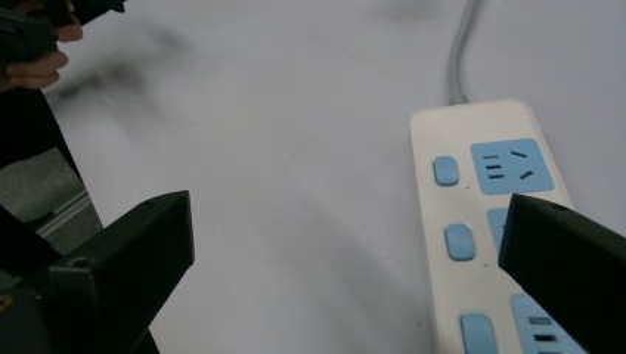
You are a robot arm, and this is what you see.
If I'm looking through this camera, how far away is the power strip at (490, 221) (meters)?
0.158 meters
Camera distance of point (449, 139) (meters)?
0.190 meters
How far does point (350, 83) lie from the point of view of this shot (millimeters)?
278 millimeters
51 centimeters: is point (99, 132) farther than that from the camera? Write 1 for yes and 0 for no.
0
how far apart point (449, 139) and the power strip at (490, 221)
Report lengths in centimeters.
5.5 centimeters
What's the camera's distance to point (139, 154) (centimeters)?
30.2 centimeters
